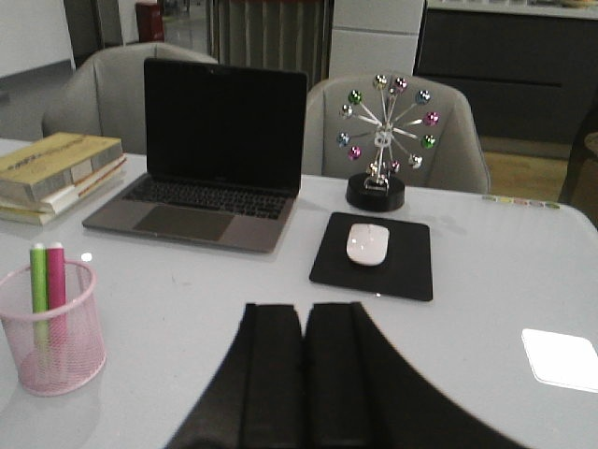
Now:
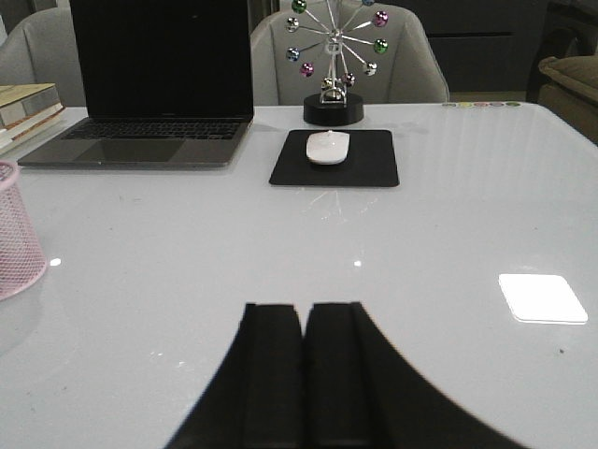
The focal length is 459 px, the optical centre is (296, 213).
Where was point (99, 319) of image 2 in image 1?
[150, 428]
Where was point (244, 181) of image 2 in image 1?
[286, 274]
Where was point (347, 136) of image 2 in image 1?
[386, 232]
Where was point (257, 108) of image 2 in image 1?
[303, 178]
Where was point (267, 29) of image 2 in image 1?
[320, 95]
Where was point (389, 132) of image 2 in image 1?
[427, 228]
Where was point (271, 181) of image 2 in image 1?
[311, 277]
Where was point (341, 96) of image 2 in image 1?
[384, 183]
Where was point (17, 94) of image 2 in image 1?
[86, 149]
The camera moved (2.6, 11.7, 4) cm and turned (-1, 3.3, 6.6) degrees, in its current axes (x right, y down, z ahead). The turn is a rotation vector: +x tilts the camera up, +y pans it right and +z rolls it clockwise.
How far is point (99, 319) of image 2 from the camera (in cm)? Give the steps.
Match in image 1: (150, 428)
Lens distortion: small
Corrected for the turn = (150, 428) rotated by (1, -3.3, -6.6) degrees = (147, 439)
Shift in y = 439 − 319 = 120 px
Pixels from centre = 439 − 213 = 226 px
Depth = (focal length × move down − pixels from centre × move ahead) / shift = (459 × 11.7 − 226 × 4) / 120 = (5370.3 − 904) / 120 = 4466.3 / 120 = 37.2 cm
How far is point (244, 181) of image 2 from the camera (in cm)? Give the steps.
Match in image 1: (286, 274)
Lens distortion: small
Corrected for the turn = (286, 274) rotated by (1, -3.3, -6.6) degrees = (266, 268)
Shift in y = 268 − 181 = 87 px
Pixels from centre = 268 − 213 = 55 px
Depth = (focal length × move down − pixels from centre × move ahead) / shift = (459 × 11.7 − 55 × 4) / 87 = (5370.3 − 220) / 87 = 5150.3 / 87 = 59.2 cm
